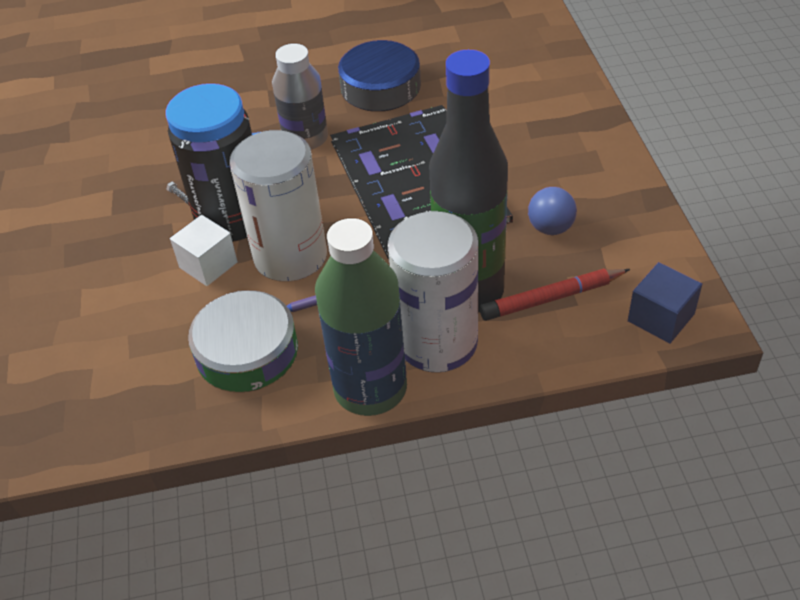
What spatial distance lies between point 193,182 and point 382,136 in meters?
0.216

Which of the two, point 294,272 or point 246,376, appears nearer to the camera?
point 246,376

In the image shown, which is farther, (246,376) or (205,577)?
(205,577)

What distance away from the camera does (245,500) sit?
1591mm

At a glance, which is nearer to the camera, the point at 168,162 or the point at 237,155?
the point at 237,155

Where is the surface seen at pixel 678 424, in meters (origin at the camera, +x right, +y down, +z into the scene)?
(0.465, 0.208, 1.638)

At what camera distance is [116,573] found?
1519 millimetres

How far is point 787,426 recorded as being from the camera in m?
1.623

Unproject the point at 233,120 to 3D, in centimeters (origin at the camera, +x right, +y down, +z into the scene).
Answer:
(-13.8, -14.8, 81.1)

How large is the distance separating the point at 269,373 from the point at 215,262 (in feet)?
0.451

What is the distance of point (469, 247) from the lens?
0.710 m

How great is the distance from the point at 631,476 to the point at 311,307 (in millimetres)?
905

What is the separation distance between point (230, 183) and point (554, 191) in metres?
0.282

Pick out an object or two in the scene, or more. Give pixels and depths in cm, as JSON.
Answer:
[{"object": "ball", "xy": [552, 211], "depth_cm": 85.3}, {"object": "bottle", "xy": [473, 168], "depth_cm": 71.6}]

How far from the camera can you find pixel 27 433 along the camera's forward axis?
773 mm

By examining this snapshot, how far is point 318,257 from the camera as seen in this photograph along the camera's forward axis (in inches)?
33.80

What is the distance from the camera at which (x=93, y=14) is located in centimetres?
117.2

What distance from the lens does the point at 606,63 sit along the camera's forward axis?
231.1 cm
